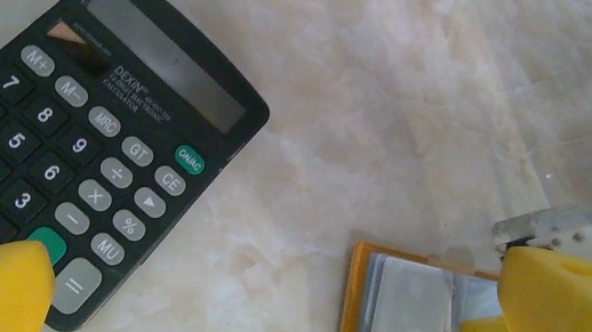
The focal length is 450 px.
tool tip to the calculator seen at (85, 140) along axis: 11cm
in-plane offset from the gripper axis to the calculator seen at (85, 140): left by 9cm / down by 4cm
